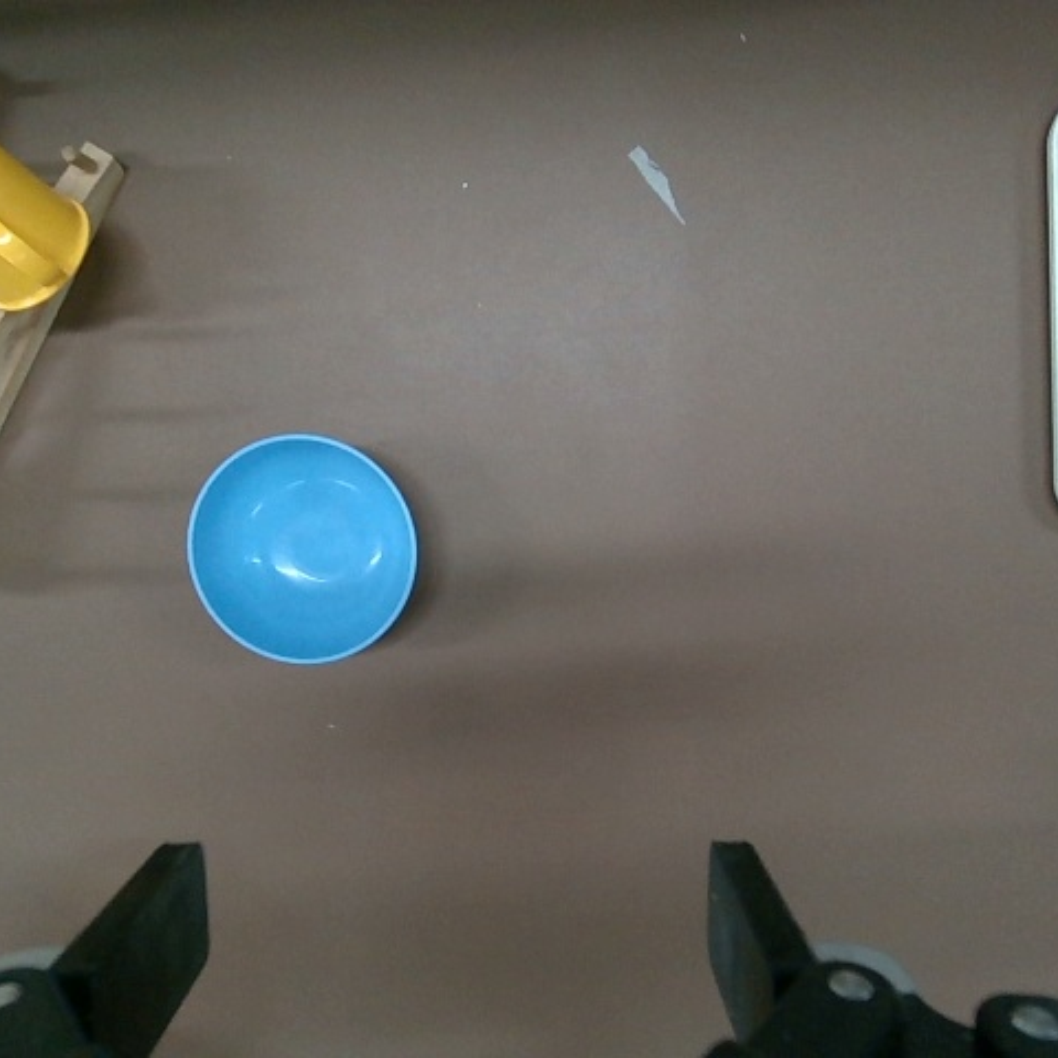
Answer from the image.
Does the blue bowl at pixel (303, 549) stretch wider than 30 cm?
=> Nope.
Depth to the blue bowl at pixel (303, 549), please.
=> 0.531 m.
